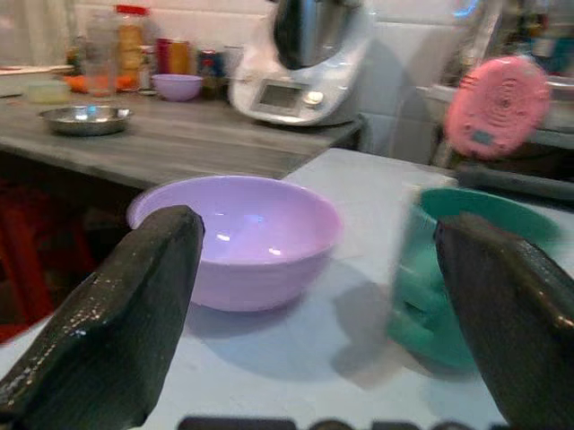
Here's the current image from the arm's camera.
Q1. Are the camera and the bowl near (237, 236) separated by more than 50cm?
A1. no

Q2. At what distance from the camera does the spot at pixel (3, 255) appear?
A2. Looks like 90.8cm.

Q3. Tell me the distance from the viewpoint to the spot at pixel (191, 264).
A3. 9.2cm, roughly.

